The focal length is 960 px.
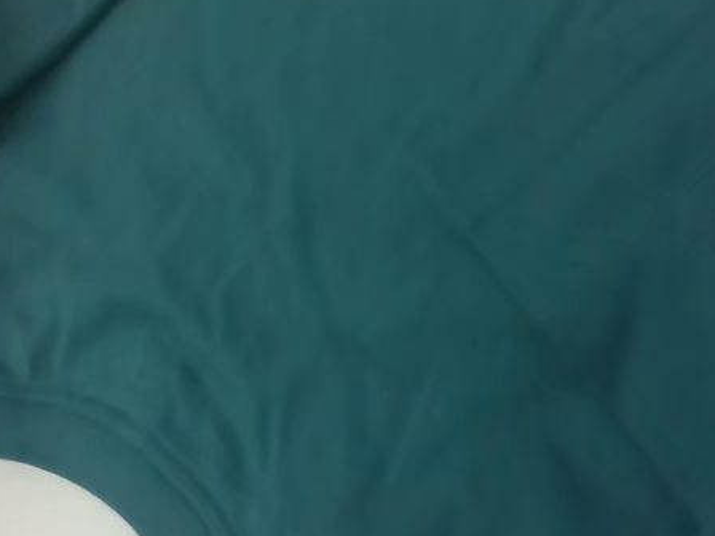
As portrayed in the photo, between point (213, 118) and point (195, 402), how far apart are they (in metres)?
0.102

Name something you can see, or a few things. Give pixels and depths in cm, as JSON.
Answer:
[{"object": "ribbed neckline", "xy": [146, 479], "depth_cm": 31.2}]

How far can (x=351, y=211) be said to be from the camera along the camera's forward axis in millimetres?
292

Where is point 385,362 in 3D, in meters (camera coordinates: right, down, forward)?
(0.008, 0.026, 0.268)

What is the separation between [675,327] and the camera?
0.223m

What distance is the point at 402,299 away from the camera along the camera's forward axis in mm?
271

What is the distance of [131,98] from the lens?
37.2 centimetres

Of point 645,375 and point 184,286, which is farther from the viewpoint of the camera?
point 184,286

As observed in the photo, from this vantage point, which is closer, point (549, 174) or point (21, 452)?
point (549, 174)

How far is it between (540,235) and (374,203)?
0.187 ft

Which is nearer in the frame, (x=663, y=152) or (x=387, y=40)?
(x=663, y=152)

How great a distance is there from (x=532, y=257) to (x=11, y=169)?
0.802 ft

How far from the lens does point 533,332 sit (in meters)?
0.244

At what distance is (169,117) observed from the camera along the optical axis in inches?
14.03

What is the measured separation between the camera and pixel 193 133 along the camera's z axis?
0.346 meters

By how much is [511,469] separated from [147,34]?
23.2 centimetres

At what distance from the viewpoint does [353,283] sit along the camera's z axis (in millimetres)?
284

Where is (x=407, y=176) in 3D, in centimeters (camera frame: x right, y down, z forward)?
(1.5, -2.7, 28.3)
